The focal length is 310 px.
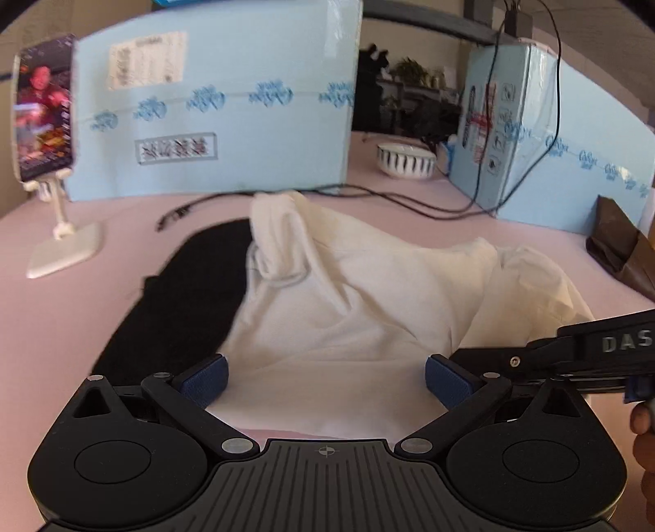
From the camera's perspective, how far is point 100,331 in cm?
17.8

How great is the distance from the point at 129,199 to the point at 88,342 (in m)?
0.304

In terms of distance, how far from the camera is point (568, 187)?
0.376 m

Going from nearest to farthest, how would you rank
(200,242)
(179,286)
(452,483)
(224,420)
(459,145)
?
(452,483) < (224,420) < (179,286) < (200,242) < (459,145)

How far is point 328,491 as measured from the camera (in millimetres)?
46

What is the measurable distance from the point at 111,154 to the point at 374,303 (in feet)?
1.462

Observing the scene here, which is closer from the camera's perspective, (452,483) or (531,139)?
(452,483)

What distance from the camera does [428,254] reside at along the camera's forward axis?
0.204 meters

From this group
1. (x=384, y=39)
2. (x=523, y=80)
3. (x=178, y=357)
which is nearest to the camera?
(x=178, y=357)

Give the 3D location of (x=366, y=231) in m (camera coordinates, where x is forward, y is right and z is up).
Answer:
(0.219, 0.028, 0.037)

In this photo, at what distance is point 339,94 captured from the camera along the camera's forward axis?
328 millimetres

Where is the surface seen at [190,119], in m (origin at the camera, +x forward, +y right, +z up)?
(0.338, -0.186, 0.220)

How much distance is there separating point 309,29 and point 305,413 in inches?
15.51

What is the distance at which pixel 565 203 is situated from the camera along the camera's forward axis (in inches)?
15.53

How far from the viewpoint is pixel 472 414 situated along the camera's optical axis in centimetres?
6.8

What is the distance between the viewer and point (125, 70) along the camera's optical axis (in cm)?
27.8

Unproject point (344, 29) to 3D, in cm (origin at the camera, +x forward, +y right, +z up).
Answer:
(27.4, 2.0, 30.5)

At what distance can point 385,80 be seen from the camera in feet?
10.253

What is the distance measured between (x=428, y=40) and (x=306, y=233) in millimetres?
4351

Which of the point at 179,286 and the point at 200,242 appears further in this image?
the point at 200,242

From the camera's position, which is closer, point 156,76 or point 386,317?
point 386,317

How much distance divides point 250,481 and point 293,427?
98mm

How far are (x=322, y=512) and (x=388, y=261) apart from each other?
17.9 cm
